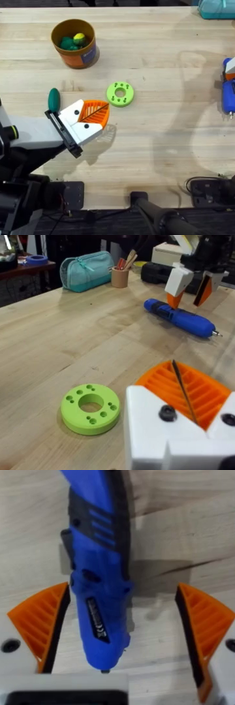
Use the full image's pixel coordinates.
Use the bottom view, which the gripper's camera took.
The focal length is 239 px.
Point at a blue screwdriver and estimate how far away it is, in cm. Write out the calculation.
Position in the image: (98, 582)
Endpoints: (72, 571), (129, 570)
Apparent size = sqrt((129 - 72)^2 + (571 - 570)^2) = 57 px
Actual size: about 5.0 cm
Distance = focal length * actual size / apparent size = 239 * 5.0 / 57 = 21.0 cm
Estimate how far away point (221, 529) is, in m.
0.215
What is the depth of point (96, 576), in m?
0.201
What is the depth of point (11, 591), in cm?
27.1
